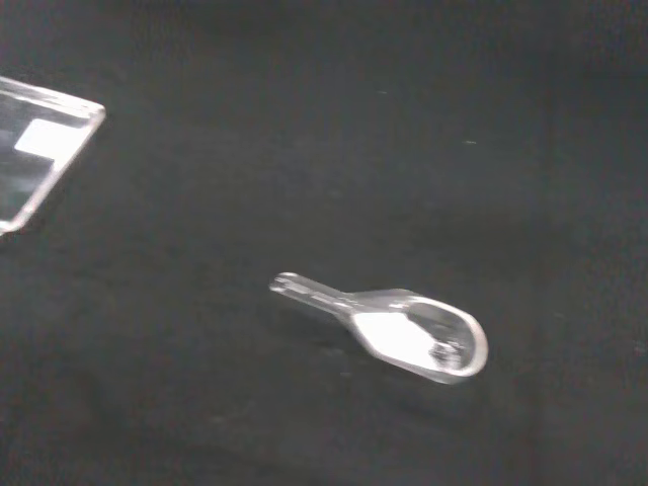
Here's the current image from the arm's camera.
Query: What's the 3D distance point (422, 265) to the weighing funnel at (405, 335)? Tell me briefly.
Result: Around 1.9 in, point to point.
